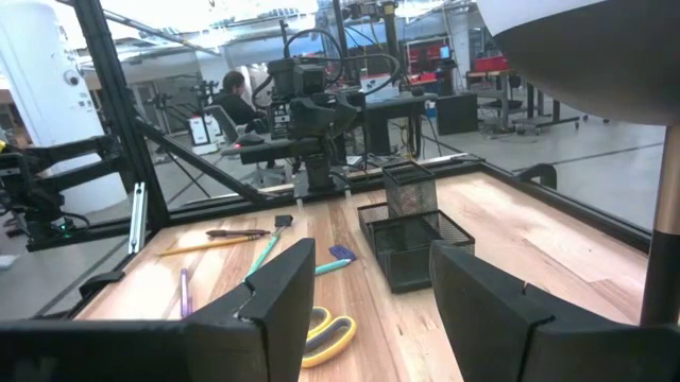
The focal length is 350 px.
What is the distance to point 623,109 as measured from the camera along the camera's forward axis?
150 millimetres

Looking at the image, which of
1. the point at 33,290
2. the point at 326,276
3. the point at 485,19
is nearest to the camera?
the point at 485,19

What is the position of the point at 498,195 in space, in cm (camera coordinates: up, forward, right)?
(-0.6, 63.2, 29.1)

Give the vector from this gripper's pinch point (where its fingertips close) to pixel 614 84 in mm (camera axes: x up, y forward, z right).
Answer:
(62, 28, 100)

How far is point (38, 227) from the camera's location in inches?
28.58

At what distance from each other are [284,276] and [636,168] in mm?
3823

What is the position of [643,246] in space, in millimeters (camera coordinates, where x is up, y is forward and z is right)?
(-64, 403, 358)

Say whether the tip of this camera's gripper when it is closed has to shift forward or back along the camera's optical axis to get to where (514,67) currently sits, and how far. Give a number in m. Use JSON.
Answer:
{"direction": "forward", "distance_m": 0.067}

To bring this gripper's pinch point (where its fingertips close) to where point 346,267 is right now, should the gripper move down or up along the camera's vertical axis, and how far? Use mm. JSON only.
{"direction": "down", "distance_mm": 86}

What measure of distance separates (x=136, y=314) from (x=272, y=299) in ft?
1.570

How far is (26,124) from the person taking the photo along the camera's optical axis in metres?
3.300

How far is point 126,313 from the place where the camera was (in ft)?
1.487

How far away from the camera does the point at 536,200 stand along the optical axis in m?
0.586

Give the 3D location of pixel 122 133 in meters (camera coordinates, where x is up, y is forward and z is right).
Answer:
(0.117, 0.675, -0.430)

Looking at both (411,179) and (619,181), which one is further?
(619,181)

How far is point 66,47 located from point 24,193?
3650 mm

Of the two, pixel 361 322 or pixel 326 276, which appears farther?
pixel 326 276

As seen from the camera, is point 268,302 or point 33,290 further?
point 33,290

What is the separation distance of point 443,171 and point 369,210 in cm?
23.3

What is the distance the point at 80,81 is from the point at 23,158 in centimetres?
357.6

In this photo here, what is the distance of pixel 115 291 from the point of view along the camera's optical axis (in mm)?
513

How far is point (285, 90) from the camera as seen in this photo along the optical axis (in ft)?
2.037

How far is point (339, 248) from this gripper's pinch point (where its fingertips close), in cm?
42.7

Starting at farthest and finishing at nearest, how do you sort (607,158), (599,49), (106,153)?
(607,158)
(106,153)
(599,49)

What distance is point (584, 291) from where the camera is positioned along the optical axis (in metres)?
0.359

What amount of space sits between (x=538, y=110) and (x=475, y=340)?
5.108 metres

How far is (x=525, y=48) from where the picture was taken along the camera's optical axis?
0.154 metres
